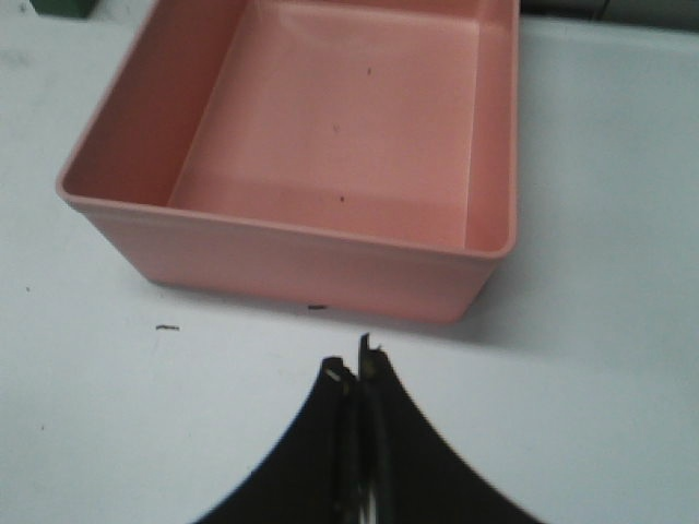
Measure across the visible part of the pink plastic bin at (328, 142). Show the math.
Actual span ~ 24.0 cm
Edge pixels: (71, 156), (516, 161)
Span in pixels = sqrt((516 - 71)**2 + (161 - 156)**2) = 445 px
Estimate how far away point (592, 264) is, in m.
0.375
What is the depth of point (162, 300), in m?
0.362
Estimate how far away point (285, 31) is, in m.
0.496
